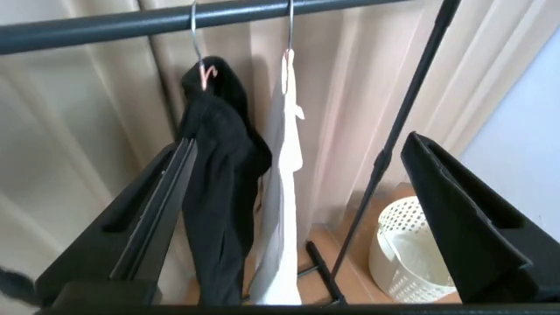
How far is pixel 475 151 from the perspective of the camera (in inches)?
52.08

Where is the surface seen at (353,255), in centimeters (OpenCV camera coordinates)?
(34.5, 44.7, 129.6)

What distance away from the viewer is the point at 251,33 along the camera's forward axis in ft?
1.925

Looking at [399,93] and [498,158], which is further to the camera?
[498,158]

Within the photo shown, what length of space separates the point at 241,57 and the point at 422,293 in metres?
0.998

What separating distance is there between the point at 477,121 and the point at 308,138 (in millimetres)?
846

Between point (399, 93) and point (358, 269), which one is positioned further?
point (358, 269)

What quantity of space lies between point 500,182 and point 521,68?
1.633 feet

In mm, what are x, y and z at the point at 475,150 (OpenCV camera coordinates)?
(928, -38, 1320)

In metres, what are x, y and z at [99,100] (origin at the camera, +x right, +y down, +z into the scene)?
(-0.346, -0.113, 0.549)

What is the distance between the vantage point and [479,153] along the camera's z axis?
4.292 ft

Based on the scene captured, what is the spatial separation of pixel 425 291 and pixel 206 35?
1057mm

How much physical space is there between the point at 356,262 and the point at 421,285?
1.090 feet

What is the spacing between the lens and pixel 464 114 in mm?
1125

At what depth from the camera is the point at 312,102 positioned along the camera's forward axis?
0.768 meters

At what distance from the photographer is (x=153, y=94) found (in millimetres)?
599

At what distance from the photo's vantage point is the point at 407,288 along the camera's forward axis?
1.019 metres

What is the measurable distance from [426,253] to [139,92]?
1297 mm

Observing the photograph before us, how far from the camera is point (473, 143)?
1.319 m

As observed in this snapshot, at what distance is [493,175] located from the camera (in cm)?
127.2
